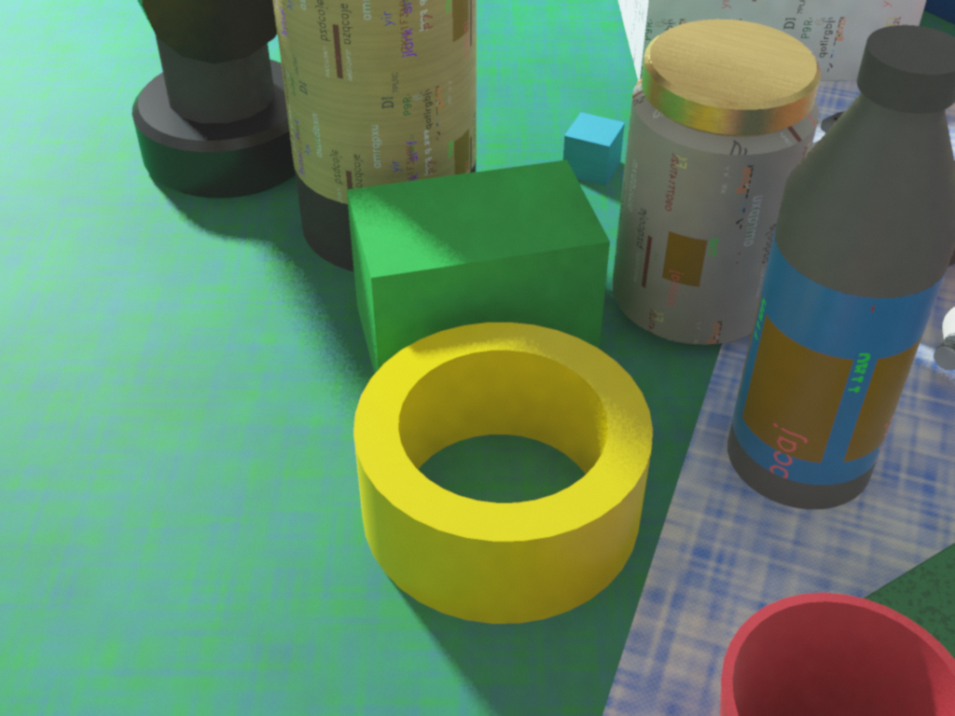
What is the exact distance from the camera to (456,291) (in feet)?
1.519

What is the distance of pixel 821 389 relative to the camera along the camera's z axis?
40.6 cm

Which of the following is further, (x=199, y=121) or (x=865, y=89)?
(x=199, y=121)

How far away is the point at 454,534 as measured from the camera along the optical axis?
381 millimetres

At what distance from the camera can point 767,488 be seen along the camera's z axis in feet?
1.478

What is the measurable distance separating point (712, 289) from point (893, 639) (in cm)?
19.5

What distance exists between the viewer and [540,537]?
1.246ft

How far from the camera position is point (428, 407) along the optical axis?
17.67 inches

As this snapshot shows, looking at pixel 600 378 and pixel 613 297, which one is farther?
pixel 613 297

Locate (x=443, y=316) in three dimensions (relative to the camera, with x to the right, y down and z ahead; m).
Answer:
(-0.014, -0.017, 0.471)

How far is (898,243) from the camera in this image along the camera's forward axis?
361 millimetres

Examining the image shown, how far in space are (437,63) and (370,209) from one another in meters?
0.068

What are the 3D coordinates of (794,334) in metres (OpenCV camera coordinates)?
(0.110, -0.008, 0.399)

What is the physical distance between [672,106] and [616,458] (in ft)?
0.457

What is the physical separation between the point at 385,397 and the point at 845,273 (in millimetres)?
167

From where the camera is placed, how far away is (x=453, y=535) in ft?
1.250

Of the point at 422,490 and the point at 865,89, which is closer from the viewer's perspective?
the point at 865,89

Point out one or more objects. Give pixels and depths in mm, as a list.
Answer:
- block (594, 147): 594 mm
